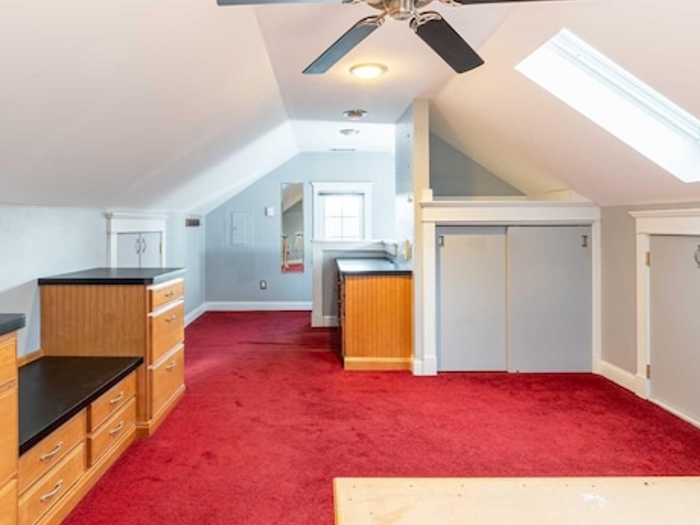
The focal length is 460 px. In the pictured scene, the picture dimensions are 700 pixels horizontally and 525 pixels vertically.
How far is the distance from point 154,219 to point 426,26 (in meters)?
3.71

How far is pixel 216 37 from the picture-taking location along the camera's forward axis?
7.16 ft

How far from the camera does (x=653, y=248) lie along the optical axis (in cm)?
329

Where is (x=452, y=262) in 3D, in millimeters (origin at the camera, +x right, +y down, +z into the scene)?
(870, -8, 3955)

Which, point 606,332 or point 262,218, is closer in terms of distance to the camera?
point 606,332

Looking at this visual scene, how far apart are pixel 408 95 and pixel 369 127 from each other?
1484 millimetres

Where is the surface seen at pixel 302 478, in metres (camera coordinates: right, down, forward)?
(-0.24, 1.06, 2.32)

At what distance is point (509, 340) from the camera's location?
13.1 feet

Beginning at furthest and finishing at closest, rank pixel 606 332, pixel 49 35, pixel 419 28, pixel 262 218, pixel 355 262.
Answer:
pixel 262 218 > pixel 355 262 > pixel 606 332 > pixel 419 28 > pixel 49 35

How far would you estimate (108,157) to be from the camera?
2.66 meters

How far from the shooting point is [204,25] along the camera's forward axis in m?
2.02

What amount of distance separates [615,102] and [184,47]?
2.42 m

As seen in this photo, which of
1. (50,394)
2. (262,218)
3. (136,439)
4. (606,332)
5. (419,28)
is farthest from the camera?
(262,218)

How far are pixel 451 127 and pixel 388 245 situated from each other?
5.57 ft

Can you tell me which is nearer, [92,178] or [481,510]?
[481,510]

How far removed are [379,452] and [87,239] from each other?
101 inches

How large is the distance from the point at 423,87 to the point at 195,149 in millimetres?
1832

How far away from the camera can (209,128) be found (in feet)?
10.7

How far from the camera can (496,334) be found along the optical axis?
4.02 metres

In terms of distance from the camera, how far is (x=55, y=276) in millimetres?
2891

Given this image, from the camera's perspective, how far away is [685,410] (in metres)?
3.07

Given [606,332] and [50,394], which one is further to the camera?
[606,332]

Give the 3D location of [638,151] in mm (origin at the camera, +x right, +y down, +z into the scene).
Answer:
(1689, -658, 2727)
